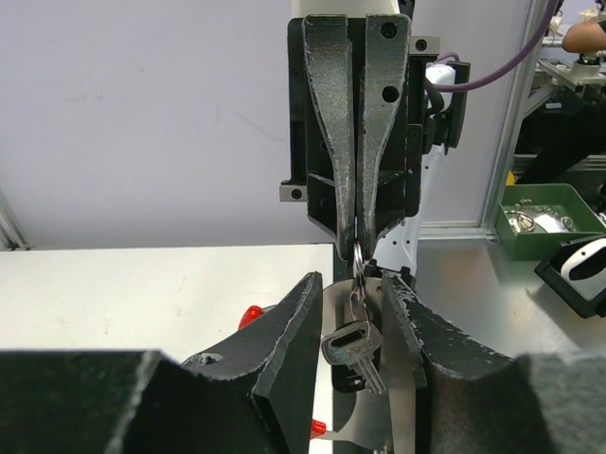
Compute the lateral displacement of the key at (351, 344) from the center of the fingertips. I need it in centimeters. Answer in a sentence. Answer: For the fingers to line up with the key at (351, 344), the hand should shift 0.1cm left.
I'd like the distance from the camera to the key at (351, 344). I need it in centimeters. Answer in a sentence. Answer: The key at (351, 344) sits 16.8cm from the camera.
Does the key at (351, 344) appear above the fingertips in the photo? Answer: No.
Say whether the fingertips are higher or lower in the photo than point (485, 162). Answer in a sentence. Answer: In the photo, the fingertips appear lower than point (485, 162).
